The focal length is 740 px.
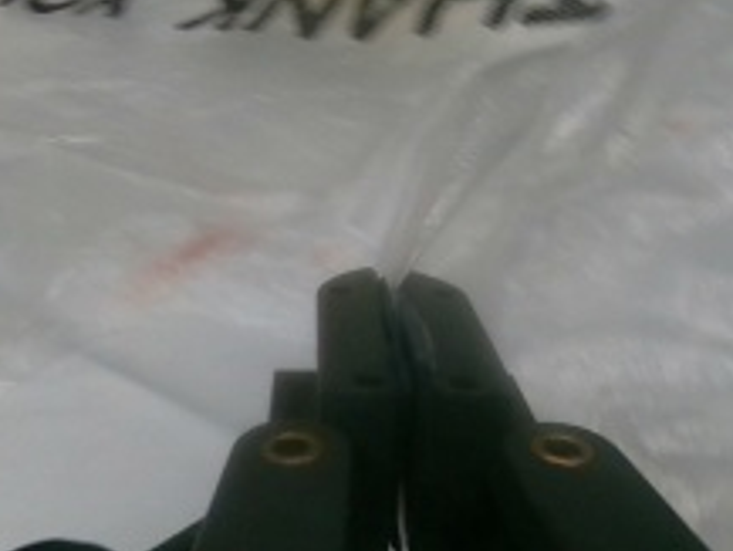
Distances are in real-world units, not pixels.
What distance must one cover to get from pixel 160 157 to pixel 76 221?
0.090 ft

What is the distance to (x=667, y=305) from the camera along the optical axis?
14.0 centimetres

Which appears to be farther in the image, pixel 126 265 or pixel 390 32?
pixel 390 32

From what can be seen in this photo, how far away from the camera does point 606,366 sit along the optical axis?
130mm

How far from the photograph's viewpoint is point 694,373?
12.7 centimetres

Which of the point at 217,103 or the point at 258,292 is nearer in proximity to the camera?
the point at 258,292

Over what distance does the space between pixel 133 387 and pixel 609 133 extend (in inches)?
4.84

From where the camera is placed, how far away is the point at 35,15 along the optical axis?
0.787 feet

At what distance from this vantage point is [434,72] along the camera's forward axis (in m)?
0.20

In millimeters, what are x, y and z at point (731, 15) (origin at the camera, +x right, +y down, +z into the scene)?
(93, -66, 195)

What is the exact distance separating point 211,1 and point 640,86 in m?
0.13

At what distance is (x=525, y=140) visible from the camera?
0.580 feet

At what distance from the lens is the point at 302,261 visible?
16.5 cm

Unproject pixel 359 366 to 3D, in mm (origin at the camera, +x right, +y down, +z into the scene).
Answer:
(-1, 10, 84)

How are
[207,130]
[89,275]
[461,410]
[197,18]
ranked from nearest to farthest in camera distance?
1. [461,410]
2. [89,275]
3. [207,130]
4. [197,18]

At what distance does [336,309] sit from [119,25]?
170 millimetres

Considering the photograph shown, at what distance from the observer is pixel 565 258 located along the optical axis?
0.15m
